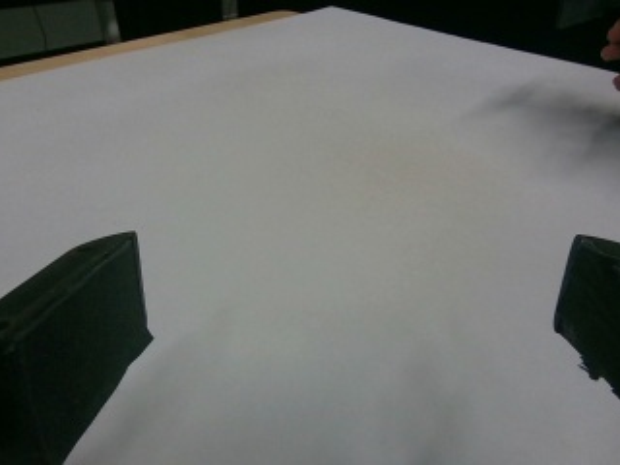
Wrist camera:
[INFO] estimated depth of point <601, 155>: 0.330 m
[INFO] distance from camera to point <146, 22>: 2.079 m
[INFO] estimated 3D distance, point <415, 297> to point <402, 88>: 0.283 m
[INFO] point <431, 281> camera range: 0.210 m
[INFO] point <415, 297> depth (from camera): 0.202 m
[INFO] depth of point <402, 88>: 0.420 m
